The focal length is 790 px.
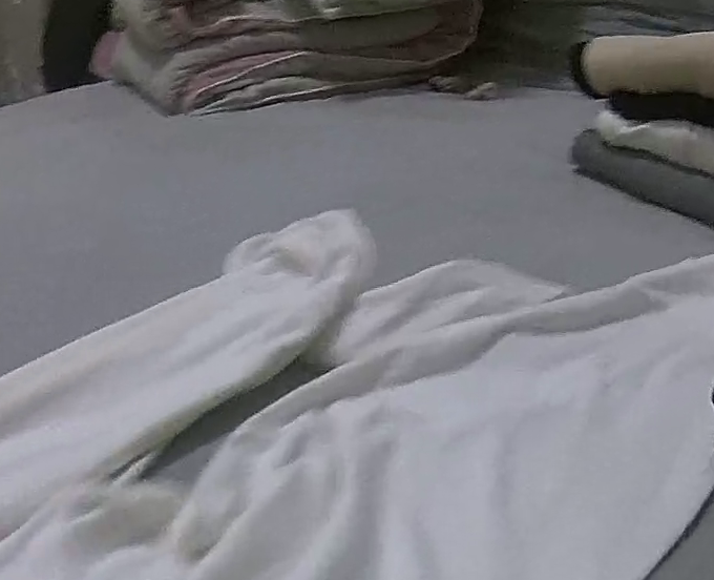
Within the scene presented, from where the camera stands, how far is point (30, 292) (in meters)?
0.456

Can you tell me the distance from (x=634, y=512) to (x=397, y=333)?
13.5cm

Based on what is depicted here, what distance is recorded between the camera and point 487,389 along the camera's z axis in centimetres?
31.0

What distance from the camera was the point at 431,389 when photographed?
0.311 m

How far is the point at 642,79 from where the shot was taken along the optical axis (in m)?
0.580

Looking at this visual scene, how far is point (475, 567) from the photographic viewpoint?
0.722ft

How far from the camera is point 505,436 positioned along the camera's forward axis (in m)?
0.281

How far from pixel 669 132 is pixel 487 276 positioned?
306mm

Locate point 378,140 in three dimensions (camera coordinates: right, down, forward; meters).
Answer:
(0.019, -0.156, 0.806)

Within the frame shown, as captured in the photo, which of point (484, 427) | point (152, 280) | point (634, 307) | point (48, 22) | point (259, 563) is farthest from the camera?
point (48, 22)

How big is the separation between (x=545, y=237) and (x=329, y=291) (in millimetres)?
220

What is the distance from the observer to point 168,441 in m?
0.288

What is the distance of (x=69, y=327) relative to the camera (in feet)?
1.333

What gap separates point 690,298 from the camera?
393 mm

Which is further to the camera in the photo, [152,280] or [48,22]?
[48,22]

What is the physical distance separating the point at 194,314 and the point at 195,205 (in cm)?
27.6

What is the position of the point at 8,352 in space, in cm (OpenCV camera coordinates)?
(-18.3, 2.3, 38.4)

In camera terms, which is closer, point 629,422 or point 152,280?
point 629,422

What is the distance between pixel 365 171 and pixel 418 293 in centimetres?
34.4

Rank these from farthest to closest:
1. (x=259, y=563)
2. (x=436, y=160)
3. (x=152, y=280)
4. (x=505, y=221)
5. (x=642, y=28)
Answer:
(x=642, y=28) → (x=436, y=160) → (x=505, y=221) → (x=152, y=280) → (x=259, y=563)

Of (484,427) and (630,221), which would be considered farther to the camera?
(630,221)

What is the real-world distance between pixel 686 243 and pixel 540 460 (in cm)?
31.5

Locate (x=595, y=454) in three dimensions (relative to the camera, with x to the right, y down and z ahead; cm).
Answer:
(8.6, 5.8, 27.0)
